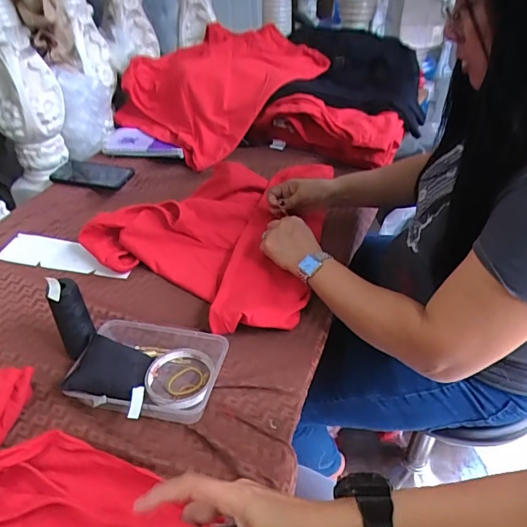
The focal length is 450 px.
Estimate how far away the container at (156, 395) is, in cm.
55.1
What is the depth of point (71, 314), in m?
0.544
